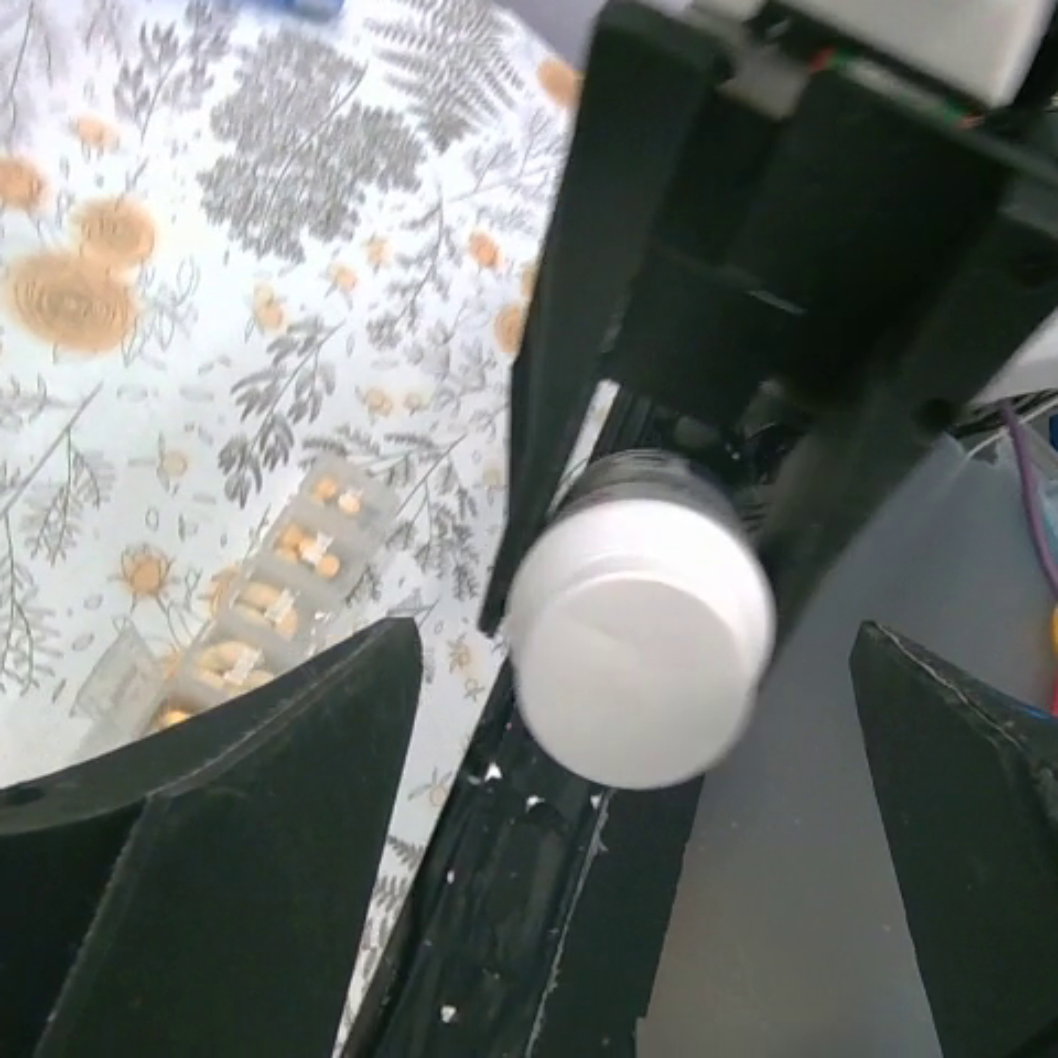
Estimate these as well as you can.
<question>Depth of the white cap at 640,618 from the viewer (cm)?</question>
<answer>Around 13.8cm.</answer>
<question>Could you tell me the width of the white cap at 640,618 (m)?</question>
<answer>Around 0.046m.</answer>
